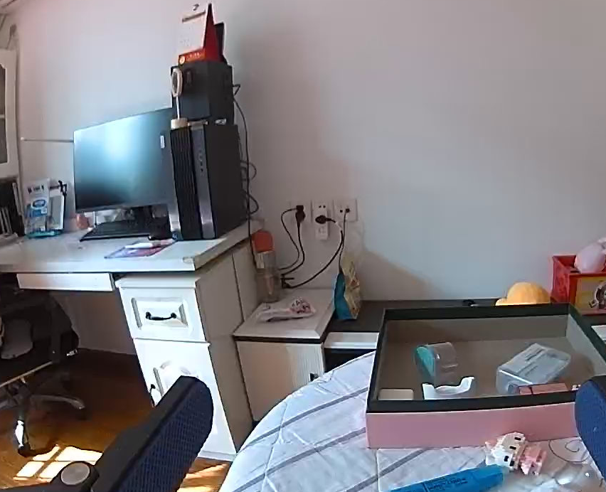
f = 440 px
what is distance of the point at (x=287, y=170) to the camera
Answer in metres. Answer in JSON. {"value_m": 1.64}
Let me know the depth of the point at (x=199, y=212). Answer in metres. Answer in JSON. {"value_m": 1.41}
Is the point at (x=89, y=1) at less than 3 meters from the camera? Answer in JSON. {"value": true}
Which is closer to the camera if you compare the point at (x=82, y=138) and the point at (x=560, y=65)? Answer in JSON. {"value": "point at (x=560, y=65)"}
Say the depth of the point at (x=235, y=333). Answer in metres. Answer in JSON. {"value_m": 1.43}
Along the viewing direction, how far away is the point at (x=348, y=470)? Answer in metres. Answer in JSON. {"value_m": 0.38}
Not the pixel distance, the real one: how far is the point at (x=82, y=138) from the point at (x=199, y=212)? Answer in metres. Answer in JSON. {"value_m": 0.77}
